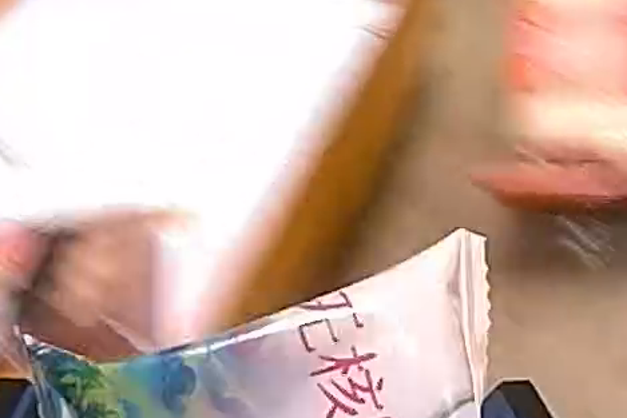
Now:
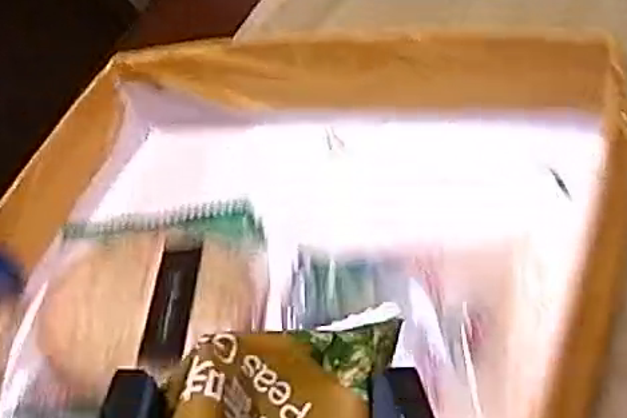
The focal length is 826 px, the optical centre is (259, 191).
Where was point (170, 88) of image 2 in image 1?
out of view
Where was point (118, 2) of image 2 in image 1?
out of view
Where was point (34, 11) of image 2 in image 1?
out of view
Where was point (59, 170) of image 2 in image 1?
out of view
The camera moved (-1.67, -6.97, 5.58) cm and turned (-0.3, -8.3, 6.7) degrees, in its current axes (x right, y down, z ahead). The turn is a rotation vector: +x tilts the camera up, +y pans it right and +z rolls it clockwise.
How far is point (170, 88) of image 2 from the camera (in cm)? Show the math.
In image 1: out of view, so can't triangulate
Depth ≈ 36.4 cm
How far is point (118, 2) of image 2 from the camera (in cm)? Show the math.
In image 1: out of view, so can't triangulate
Depth ≈ 152.8 cm
